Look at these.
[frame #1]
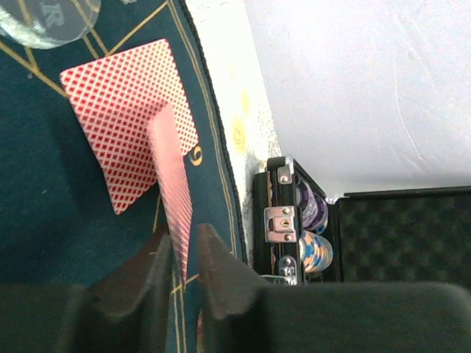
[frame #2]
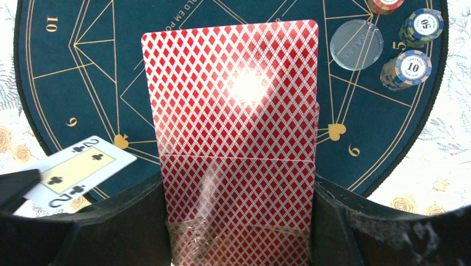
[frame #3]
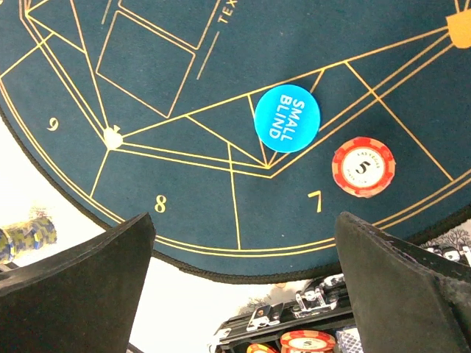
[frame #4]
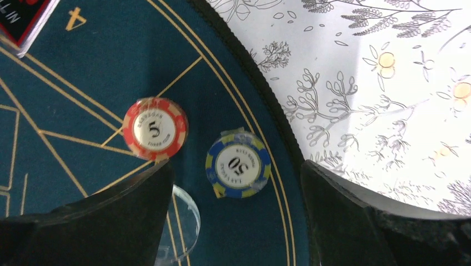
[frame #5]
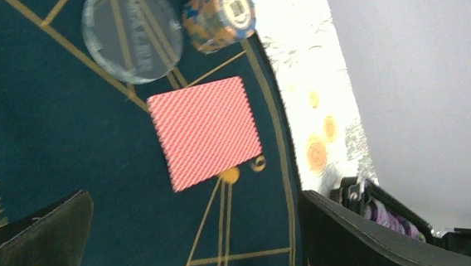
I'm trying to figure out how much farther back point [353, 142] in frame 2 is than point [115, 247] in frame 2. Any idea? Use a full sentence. How much farther point [353, 142] in frame 2 is than point [115, 247] in frame 2 from the camera: 243 millimeters.
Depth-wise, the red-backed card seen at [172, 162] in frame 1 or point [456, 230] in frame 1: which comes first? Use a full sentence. Of the red-backed card seen at [172, 162] in frame 1 and point [456, 230] in frame 1, nearest the camera position is the red-backed card seen at [172, 162] in frame 1.
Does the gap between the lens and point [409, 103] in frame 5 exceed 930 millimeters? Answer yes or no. No
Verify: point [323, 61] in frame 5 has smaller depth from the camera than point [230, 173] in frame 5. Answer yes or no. No
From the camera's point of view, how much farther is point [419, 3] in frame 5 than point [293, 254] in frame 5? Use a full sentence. The front-to-back separation from point [293, 254] in frame 5 back to point [419, 3] in frame 5 is 115 millimeters.
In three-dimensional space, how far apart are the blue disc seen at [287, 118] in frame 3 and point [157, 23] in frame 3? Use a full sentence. The straight-line distance between the blue disc seen at [287, 118] in frame 3 and point [157, 23] in frame 3 is 140 millimeters.
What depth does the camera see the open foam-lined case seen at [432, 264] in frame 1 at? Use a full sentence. Looking through the camera, the open foam-lined case seen at [432, 264] in frame 1 is about 477 millimeters away.
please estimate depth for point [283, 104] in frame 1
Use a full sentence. From the lens, point [283, 104] in frame 1 is about 483 millimeters away.
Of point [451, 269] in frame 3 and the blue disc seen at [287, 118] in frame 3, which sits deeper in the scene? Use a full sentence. Seen from the camera, of point [451, 269] in frame 3 and the blue disc seen at [287, 118] in frame 3 the further one is the blue disc seen at [287, 118] in frame 3.
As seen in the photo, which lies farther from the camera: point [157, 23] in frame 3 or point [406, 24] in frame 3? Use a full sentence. In terms of distance to the camera, between point [157, 23] in frame 3 and point [406, 24] in frame 3 the larger belongs to point [157, 23] in frame 3.
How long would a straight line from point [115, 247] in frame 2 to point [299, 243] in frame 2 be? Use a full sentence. The Euclidean distance from point [115, 247] in frame 2 to point [299, 243] in frame 2 measures 70 millimeters.
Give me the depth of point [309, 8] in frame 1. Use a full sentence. In camera coordinates, point [309, 8] in frame 1 has a depth of 418 millimeters.
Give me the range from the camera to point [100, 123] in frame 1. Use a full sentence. Point [100, 123] in frame 1 appears at a camera distance of 150 millimeters.
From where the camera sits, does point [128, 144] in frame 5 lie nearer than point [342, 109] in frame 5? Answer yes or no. Yes
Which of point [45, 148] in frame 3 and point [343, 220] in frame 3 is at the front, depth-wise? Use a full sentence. Between point [343, 220] in frame 3 and point [45, 148] in frame 3, the nearer to the camera turns out to be point [343, 220] in frame 3.
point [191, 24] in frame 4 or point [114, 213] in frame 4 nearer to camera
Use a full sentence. Point [191, 24] in frame 4 and point [114, 213] in frame 4 differ in depth, and the closer of them is point [114, 213] in frame 4.
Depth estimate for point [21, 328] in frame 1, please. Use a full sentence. The camera's distance to point [21, 328] in frame 1 comes out to 30 millimeters.
